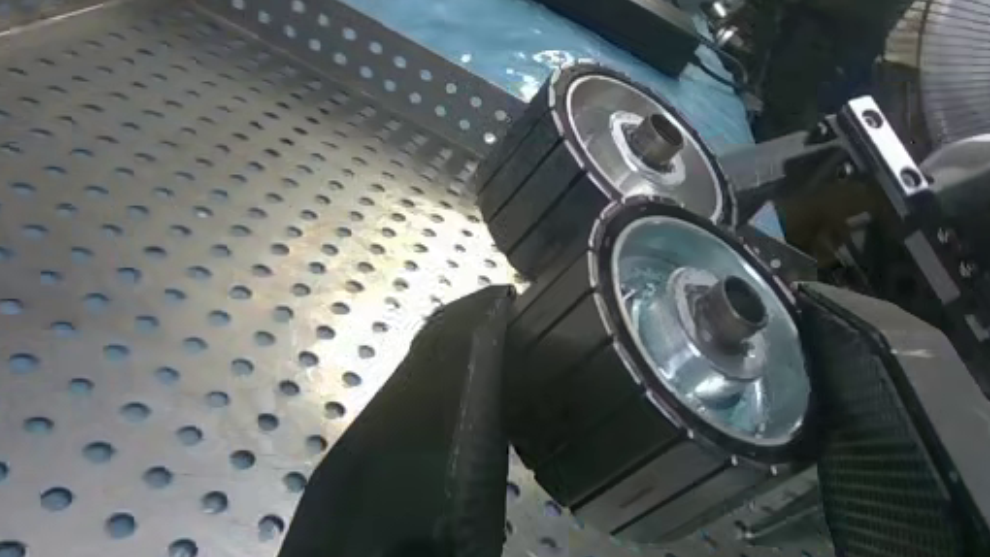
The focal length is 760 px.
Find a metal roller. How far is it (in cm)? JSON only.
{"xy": [657, 383], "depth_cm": 8.3}
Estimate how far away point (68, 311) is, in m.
0.200
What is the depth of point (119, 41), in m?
0.313
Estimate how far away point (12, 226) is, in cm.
21.0
